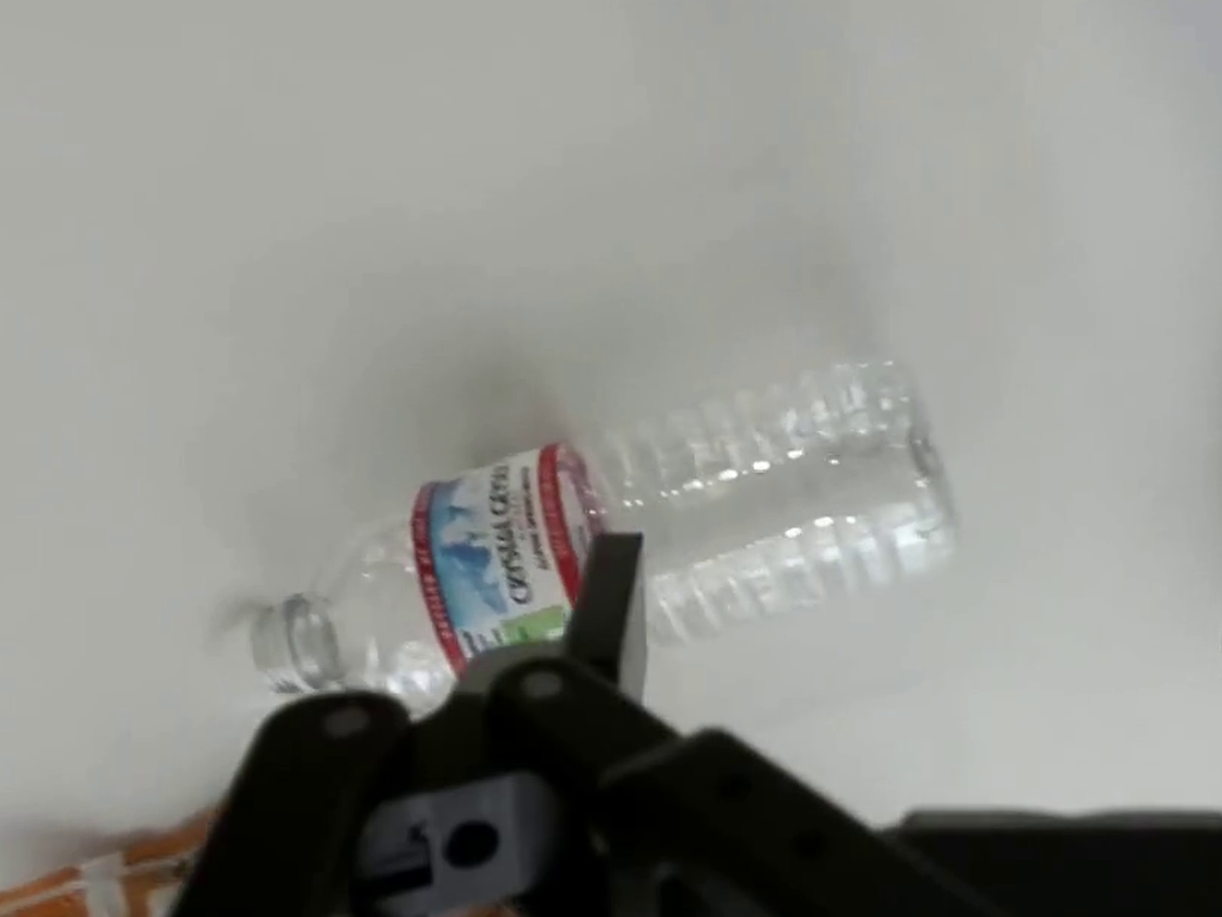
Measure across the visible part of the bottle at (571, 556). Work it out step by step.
Real span: about 21.8 cm
Endpoints: (254, 644), (936, 456)
Span in pixels = sqrt((936 - 254)^2 + (644 - 456)^2) = 707 px
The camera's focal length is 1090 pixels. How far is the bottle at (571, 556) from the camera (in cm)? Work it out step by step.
Depth = focal length * real span / span in pixels = 1090 * 21.8 / 707 = 33.6 cm
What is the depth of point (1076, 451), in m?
0.331
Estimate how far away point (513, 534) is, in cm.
25.5
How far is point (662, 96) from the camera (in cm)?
31.3
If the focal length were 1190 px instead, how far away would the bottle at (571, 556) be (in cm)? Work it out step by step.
Depth = focal length * real span / span in pixels = 1190 * 21.8 / 707 = 36.7 cm
